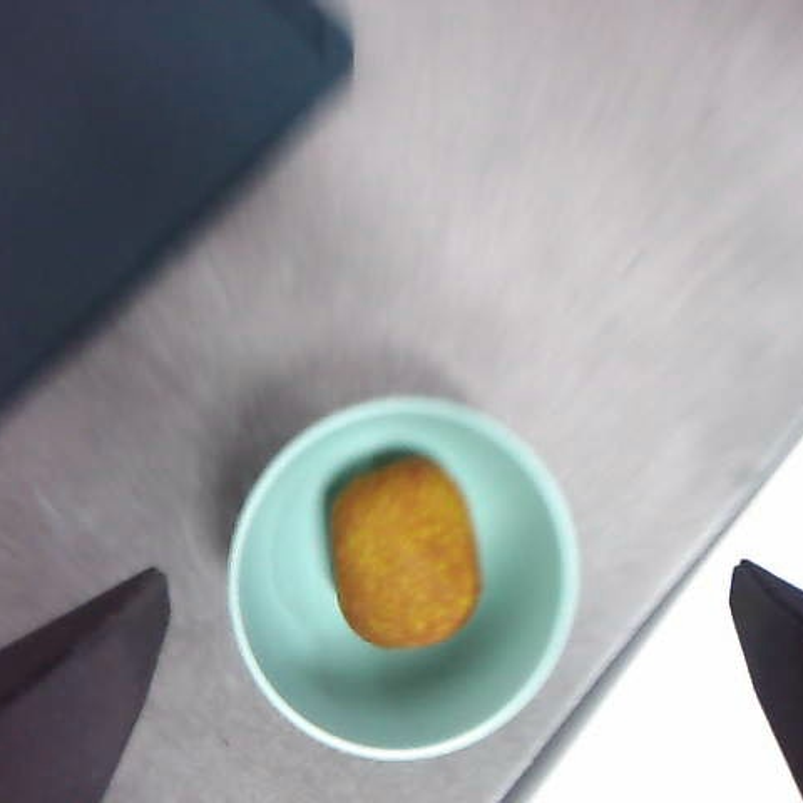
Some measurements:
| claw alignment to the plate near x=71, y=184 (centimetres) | left: 16.2, then up: 4.4 |
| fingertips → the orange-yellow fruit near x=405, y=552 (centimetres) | 16.2 |
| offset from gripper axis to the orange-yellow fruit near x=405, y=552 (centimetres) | left: 1.9, then down: 8.0 |
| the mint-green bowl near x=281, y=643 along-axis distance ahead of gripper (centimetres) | 12.9 |
